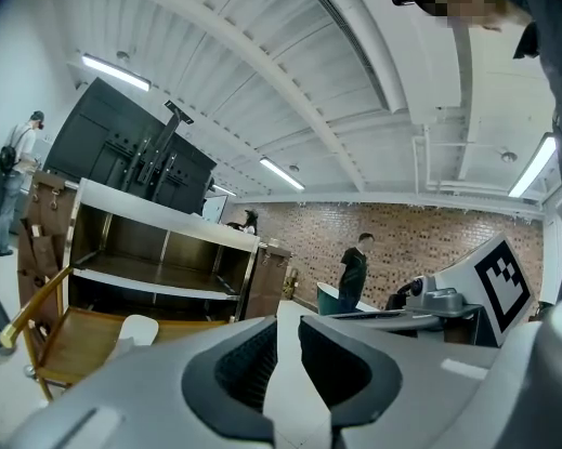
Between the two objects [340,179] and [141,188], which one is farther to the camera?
[340,179]

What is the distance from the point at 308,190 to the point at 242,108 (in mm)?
2513

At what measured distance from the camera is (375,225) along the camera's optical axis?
9.215 feet

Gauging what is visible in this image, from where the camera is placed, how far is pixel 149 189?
0.94 metres

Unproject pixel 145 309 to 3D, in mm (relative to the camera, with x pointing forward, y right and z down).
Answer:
(744, -818, 489)

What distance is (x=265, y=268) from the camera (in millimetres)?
826

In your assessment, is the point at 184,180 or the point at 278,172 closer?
the point at 184,180

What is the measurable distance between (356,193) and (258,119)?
7.843 ft

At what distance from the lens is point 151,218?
489 mm

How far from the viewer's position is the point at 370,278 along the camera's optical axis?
2555 mm

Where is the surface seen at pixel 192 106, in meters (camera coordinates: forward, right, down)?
(2.368, -1.540, -2.070)

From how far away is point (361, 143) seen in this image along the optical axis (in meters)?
2.23

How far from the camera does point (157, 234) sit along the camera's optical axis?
2.712 feet

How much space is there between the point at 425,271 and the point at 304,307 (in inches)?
91.04

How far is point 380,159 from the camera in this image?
238.2cm

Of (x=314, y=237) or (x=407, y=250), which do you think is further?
(x=314, y=237)

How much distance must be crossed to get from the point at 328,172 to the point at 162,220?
340.7cm
